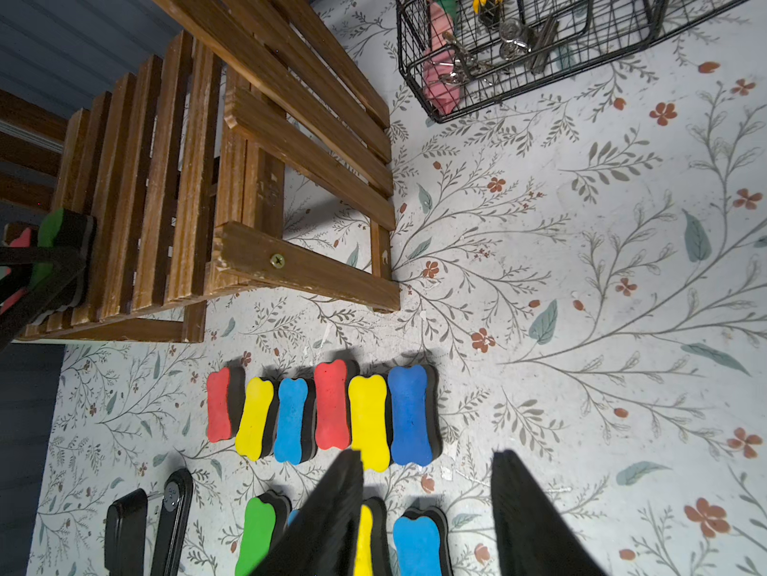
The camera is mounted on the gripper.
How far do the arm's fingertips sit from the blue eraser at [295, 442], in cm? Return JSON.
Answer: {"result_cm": 25.6}
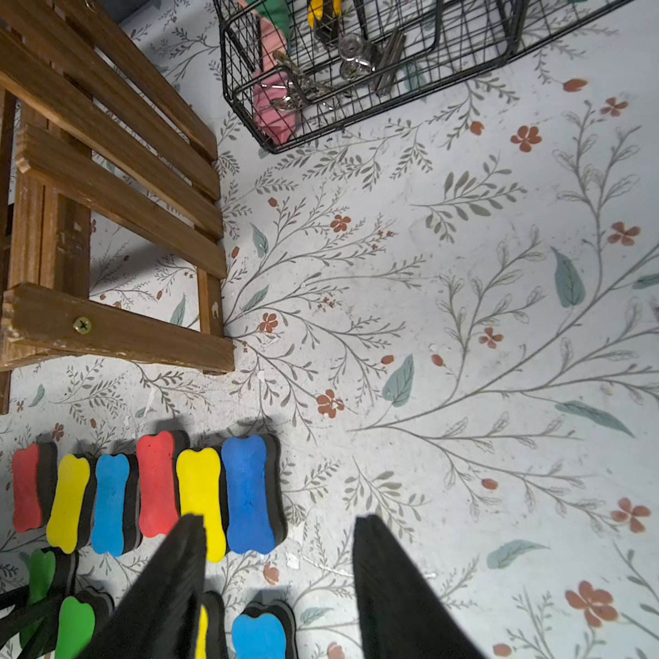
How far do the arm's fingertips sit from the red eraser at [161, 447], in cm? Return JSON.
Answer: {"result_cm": 22.1}
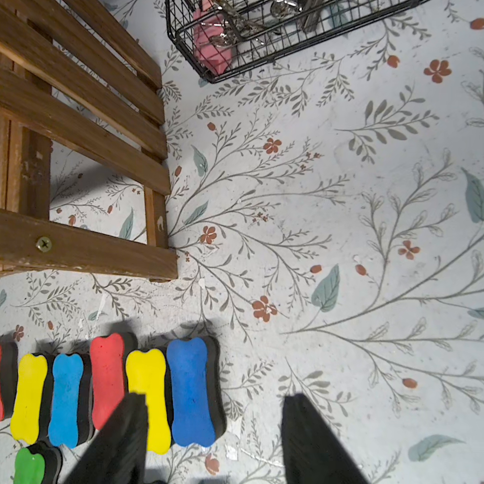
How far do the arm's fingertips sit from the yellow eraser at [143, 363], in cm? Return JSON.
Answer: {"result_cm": 20.1}
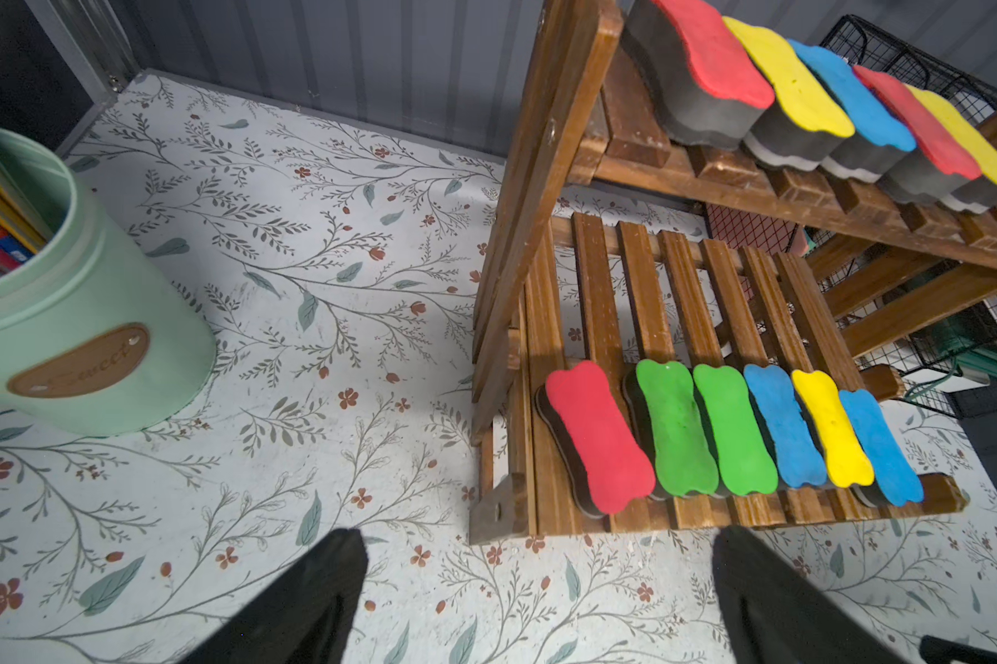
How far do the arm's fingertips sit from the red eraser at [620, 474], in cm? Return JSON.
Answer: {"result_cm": 9.6}
